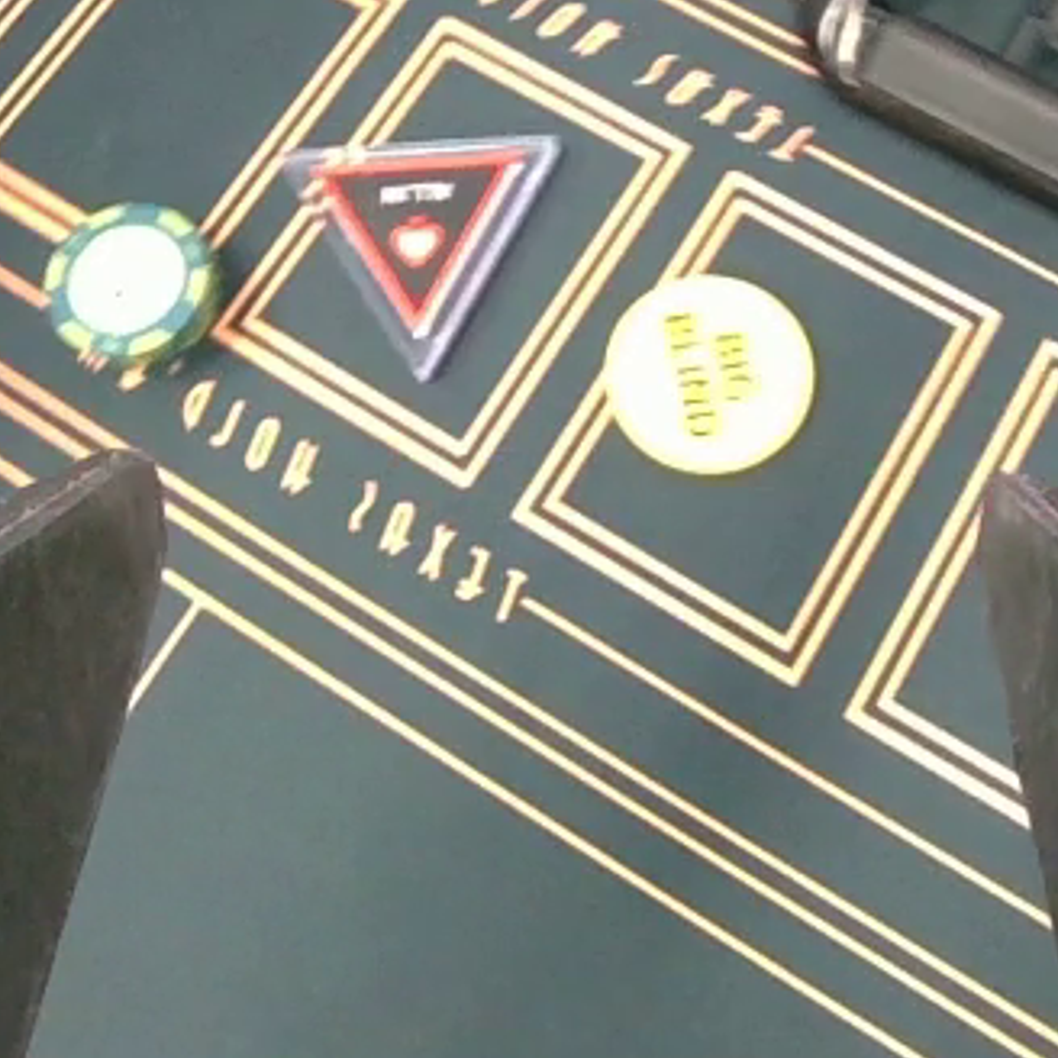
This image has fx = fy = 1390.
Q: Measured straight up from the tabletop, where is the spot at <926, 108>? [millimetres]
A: It's 18 millimetres up.
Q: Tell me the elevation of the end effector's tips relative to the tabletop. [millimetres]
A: The drop is 187 millimetres.
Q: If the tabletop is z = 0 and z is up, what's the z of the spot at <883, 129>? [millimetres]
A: Its height is 0 millimetres.
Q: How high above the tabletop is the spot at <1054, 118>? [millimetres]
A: Its height is 24 millimetres.
